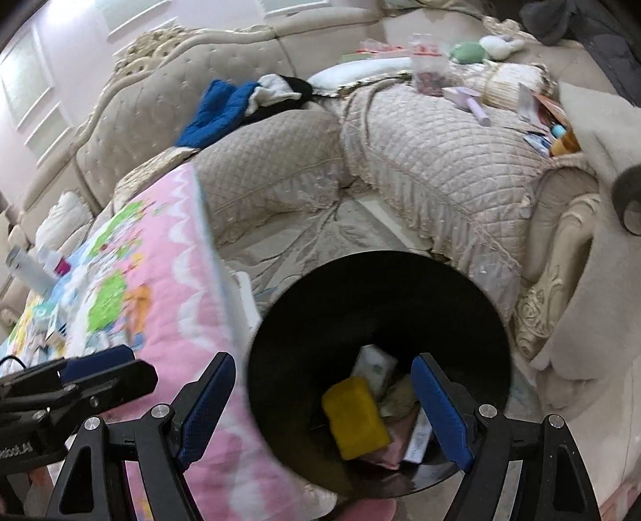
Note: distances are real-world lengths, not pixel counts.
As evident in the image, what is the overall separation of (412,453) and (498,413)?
0.245 meters

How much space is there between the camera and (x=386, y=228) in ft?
3.162

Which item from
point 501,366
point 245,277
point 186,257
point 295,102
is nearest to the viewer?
point 501,366

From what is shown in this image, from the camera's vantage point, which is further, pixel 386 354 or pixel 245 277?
pixel 245 277

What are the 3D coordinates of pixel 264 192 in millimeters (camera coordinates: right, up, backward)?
(-229, 283, -1050)

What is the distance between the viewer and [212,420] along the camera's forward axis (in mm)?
76

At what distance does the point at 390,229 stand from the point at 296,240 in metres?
0.361

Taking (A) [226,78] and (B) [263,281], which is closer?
(B) [263,281]

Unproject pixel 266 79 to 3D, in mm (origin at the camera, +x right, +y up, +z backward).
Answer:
(-261, 899, -1058)

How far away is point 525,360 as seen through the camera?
48.7 centimetres

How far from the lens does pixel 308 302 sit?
24.2cm

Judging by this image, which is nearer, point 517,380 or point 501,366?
point 501,366

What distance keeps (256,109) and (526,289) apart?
1212 mm

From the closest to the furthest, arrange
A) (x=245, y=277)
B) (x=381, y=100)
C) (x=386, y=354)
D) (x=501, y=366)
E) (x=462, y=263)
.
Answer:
1. (x=501, y=366)
2. (x=386, y=354)
3. (x=462, y=263)
4. (x=245, y=277)
5. (x=381, y=100)

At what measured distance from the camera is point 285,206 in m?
1.107

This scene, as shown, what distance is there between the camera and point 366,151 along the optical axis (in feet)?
3.127

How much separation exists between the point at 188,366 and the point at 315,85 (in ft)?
4.730

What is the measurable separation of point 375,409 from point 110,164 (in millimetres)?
1806

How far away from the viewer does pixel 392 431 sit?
26.2 cm

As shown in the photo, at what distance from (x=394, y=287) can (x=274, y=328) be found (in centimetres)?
11.9

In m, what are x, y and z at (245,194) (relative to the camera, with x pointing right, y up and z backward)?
(-0.302, 0.274, -1.023)

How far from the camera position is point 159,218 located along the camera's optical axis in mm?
335

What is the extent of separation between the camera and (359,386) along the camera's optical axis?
296 millimetres
